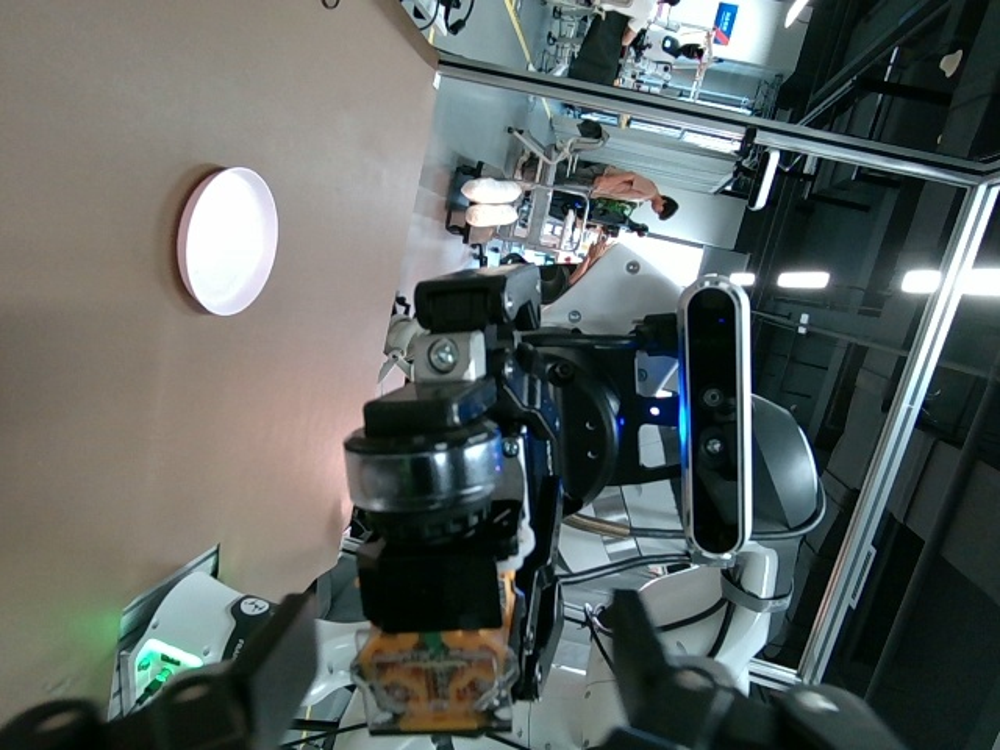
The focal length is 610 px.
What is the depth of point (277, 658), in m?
0.128
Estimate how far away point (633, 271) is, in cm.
33.6
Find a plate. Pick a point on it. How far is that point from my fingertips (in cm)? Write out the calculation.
Where the fingertips would meet: at (466, 610), depth ≈ 16.4 cm
Plate: at (227, 238), depth ≈ 71.0 cm
Ahead = object depth − fingertip depth = 71.0 − 16.4 = 54.6 cm
Right of the fingertips ≈ -31.7 cm
Down from the fingertips ≈ -23.2 cm
Straight-line distance = √(ahead² + right² + down²) = √(54.6² + (-31.7)² + (-23.2)²) = 67.3 cm
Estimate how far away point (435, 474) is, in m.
0.158
